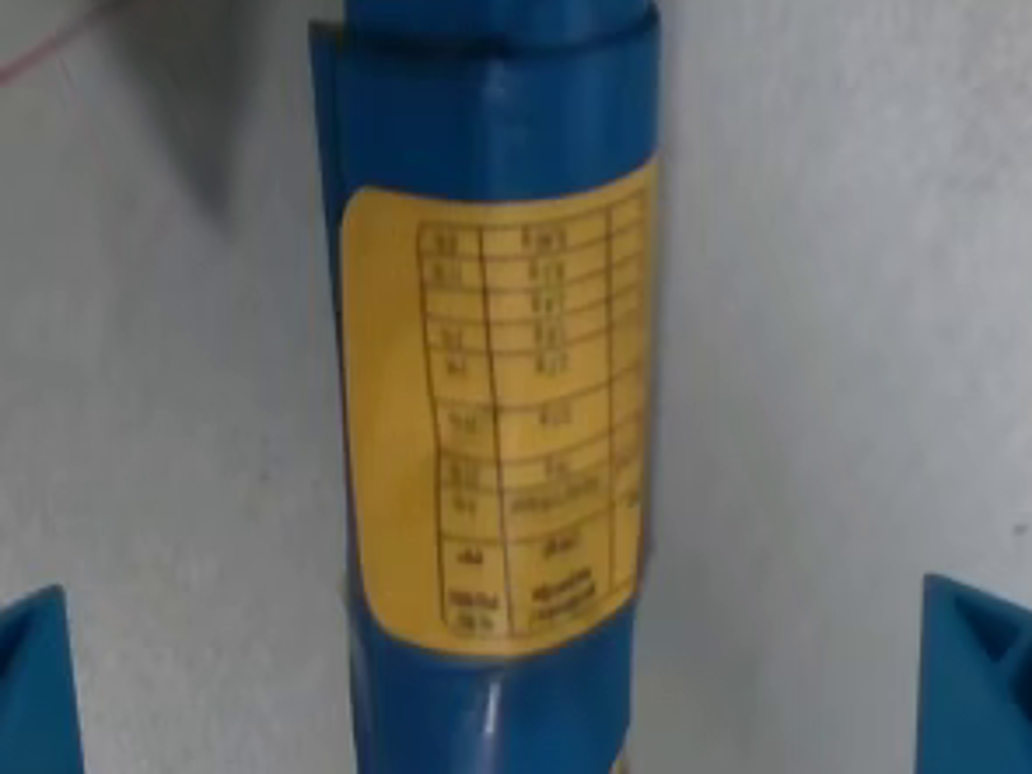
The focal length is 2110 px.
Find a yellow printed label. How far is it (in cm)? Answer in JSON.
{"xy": [491, 320], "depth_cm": 20.5}
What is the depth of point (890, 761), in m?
0.271
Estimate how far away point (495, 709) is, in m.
0.225
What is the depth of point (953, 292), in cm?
24.3
